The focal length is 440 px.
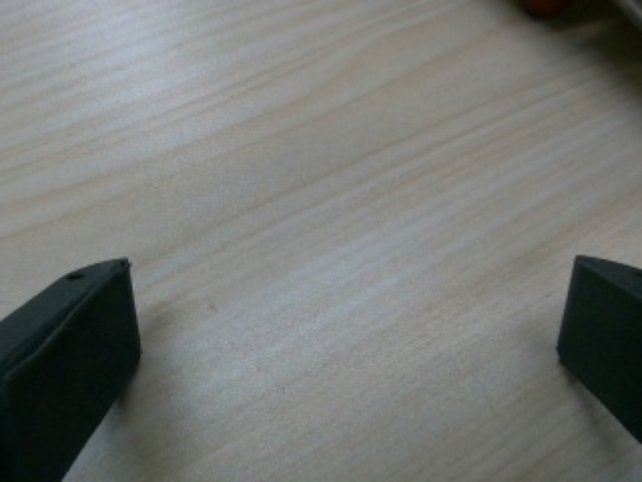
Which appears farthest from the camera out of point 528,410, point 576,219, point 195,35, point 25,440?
point 195,35

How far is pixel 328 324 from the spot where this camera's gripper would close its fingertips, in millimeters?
21

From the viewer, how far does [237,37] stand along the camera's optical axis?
6.85 inches

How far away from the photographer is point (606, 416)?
0.366 ft

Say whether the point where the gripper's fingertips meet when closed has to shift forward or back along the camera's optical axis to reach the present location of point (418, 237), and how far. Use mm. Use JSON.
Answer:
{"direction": "forward", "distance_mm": 25}

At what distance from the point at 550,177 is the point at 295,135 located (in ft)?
0.293

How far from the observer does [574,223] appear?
0.470ft

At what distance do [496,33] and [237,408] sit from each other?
0.175 meters

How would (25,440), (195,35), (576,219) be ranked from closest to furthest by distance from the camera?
(25,440)
(576,219)
(195,35)

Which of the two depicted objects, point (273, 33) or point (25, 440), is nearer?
point (25, 440)

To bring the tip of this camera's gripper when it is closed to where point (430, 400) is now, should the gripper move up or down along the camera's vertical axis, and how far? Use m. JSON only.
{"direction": "down", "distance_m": 0.036}

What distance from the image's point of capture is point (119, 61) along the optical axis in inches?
6.50

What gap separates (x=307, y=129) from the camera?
155 millimetres

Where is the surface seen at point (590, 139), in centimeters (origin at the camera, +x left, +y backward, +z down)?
(-9.8, -15.9, -3.7)

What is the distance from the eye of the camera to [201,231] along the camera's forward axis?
0.446 feet

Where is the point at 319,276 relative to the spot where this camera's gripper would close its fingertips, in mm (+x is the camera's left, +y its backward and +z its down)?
(8, -18, 3)

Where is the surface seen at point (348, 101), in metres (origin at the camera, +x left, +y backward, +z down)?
(-0.010, -0.161, -0.052)

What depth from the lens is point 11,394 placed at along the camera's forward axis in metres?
0.059

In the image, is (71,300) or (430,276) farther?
(430,276)

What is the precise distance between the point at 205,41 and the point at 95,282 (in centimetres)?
13.0

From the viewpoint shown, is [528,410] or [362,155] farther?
[362,155]

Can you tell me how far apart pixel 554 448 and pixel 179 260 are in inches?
4.58

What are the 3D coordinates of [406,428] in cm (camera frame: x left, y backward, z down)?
(-2.2, -11.4, 4.9)

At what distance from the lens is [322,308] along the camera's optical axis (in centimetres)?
12.7

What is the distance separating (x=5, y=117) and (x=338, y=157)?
0.389 feet

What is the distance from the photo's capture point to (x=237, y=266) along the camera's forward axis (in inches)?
5.18

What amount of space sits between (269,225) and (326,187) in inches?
0.91
